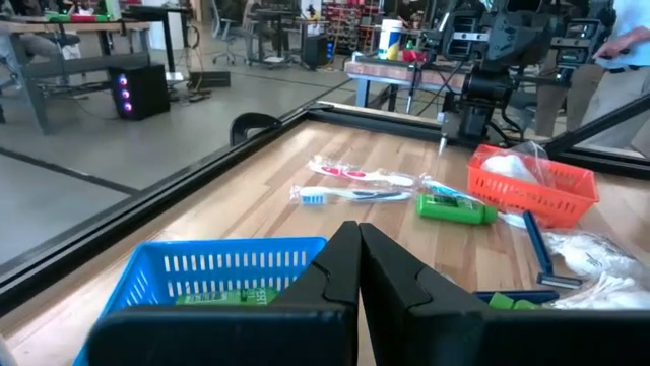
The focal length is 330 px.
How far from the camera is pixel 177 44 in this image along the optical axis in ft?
14.360

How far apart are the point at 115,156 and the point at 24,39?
1428 mm

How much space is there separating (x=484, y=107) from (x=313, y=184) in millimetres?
390

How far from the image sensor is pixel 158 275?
0.873ft

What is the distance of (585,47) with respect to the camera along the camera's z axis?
432 millimetres

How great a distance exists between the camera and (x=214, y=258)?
27.3 cm

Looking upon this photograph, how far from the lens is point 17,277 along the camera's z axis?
276 mm

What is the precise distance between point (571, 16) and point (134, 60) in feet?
12.230

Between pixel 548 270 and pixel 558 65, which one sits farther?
pixel 558 65

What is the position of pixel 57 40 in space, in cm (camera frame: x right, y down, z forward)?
(-242.8, -131.0, 292.9)

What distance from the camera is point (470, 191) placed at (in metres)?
0.483

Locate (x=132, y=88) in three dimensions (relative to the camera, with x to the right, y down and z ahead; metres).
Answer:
(-1.828, -0.909, 3.065)

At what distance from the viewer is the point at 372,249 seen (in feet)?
0.270

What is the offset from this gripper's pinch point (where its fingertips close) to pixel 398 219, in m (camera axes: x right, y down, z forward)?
(0.084, 0.025, 0.321)

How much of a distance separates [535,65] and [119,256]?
551mm

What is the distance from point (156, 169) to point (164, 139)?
615mm

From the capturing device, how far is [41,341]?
24.5cm

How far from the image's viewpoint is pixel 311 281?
6.6cm

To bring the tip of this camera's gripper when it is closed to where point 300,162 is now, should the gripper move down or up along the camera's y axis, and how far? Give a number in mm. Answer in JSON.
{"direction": "up", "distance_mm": 60}

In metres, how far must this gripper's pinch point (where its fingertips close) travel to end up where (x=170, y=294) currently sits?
0.224

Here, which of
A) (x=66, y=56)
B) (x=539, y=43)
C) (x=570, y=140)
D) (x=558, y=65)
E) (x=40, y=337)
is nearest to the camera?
(x=40, y=337)

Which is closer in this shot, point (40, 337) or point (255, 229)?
point (40, 337)

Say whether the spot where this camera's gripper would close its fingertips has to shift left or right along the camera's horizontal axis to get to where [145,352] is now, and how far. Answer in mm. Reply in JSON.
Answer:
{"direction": "left", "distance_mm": 30}

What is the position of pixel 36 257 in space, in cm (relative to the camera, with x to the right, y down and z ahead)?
(-26.5, 6.6, 29.6)

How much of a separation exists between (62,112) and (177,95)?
1093 mm

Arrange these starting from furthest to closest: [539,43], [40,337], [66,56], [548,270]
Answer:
[66,56] → [539,43] → [548,270] → [40,337]

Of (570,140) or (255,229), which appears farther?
(570,140)
